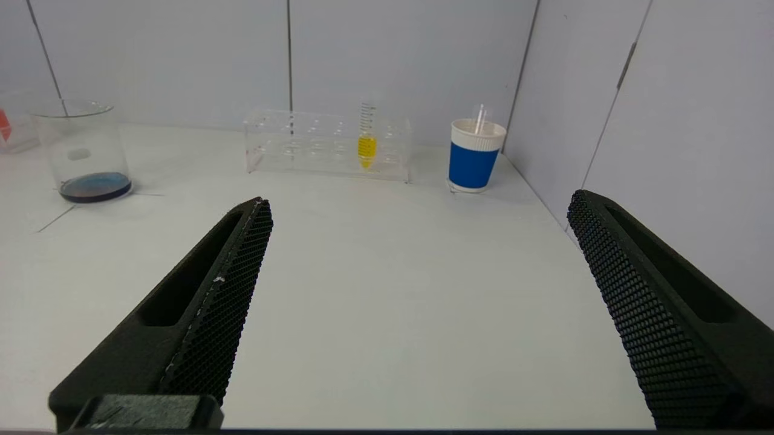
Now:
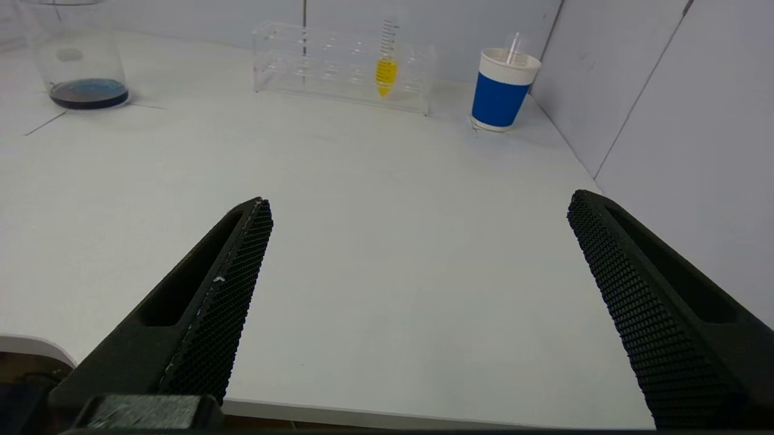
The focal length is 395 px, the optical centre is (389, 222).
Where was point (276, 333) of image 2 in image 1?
[274, 404]
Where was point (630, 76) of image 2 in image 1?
[584, 138]
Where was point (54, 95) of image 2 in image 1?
[64, 192]
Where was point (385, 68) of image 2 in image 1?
[366, 144]
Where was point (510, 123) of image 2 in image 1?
[485, 184]
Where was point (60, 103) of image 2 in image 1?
[69, 199]
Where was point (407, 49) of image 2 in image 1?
[386, 123]
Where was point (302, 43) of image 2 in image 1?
[289, 128]
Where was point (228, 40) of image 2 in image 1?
[221, 126]
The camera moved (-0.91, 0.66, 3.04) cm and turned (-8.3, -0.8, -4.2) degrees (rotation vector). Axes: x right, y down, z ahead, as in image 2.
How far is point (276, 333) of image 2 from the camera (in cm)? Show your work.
Same point in image 1: (274, 404)
Lens distortion: small
Without the rotation = (274, 404) rotated by (8.3, 0.8, 4.2) degrees = (275, 330)
Shift in y = 330 - 333 = -3 px, too small to triangulate
Depth by eye ~ 23.6 cm
